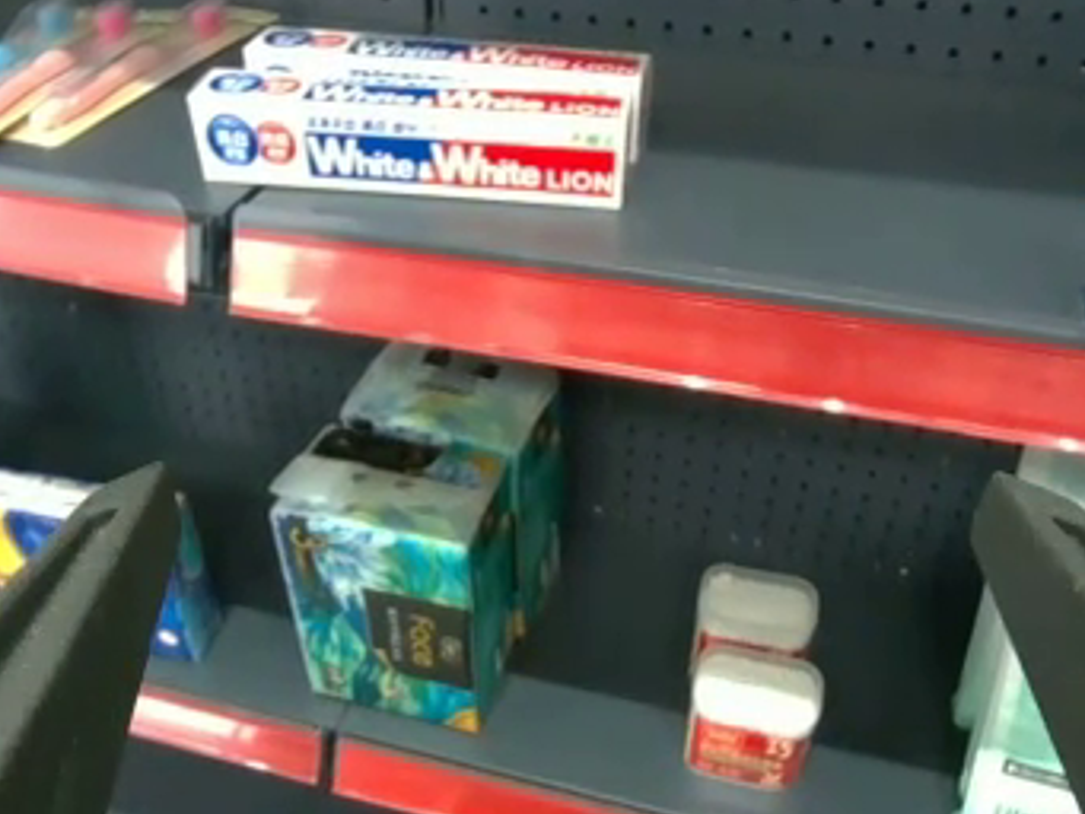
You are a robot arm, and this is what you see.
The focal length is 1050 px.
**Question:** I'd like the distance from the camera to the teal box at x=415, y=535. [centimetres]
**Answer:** 61.9 cm

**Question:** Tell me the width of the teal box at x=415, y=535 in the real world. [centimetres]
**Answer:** 14.4 cm

